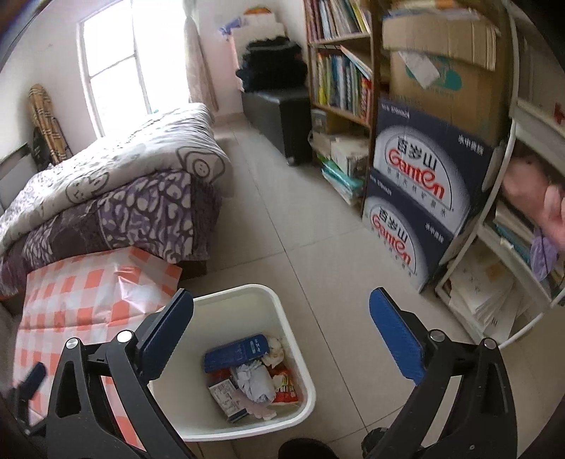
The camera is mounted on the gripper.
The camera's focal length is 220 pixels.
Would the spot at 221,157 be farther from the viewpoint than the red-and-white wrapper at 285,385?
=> Yep.
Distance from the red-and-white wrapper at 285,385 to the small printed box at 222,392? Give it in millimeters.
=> 141
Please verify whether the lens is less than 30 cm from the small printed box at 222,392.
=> Nope.
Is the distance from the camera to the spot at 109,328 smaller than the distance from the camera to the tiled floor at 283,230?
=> Yep.
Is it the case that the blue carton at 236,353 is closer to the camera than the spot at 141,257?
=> Yep.
